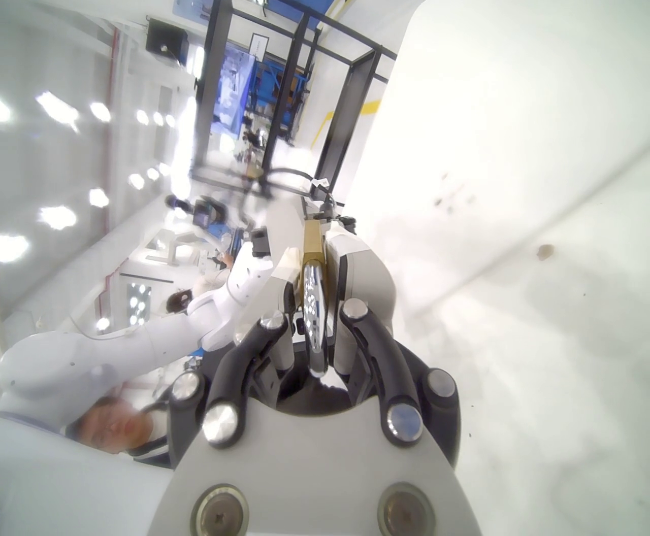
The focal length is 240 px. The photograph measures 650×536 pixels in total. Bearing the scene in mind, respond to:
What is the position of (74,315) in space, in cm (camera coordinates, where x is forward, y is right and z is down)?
(325.6, -342.6, 87.6)

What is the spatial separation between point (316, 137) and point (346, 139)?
258.2 centimetres

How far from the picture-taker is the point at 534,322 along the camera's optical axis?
19.0 cm

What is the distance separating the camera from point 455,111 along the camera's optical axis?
1.012 ft

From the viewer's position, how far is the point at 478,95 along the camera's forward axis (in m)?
0.277

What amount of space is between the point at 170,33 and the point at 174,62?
44.1 centimetres

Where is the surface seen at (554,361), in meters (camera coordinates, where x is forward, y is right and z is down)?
(0.171, 0.181, 0.082)

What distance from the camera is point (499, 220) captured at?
232 millimetres

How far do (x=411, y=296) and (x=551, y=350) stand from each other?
0.164m

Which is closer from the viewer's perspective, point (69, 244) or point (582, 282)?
point (582, 282)

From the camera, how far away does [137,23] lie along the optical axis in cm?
298.3

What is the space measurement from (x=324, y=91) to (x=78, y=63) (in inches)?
131.50

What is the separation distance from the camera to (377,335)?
0.080 m

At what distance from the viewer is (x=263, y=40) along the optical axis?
12.201 ft

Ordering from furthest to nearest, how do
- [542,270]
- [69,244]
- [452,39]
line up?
1. [69,244]
2. [452,39]
3. [542,270]

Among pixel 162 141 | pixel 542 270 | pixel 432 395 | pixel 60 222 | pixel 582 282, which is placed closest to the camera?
pixel 432 395

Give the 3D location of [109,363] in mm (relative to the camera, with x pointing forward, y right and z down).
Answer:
(371, -330, 175)

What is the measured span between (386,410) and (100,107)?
5279 mm

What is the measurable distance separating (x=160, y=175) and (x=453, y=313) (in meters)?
6.042

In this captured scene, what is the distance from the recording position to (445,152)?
31.5 centimetres

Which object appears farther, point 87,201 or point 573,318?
point 87,201

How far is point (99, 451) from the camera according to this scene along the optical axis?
25.5 cm

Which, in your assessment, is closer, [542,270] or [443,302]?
[542,270]
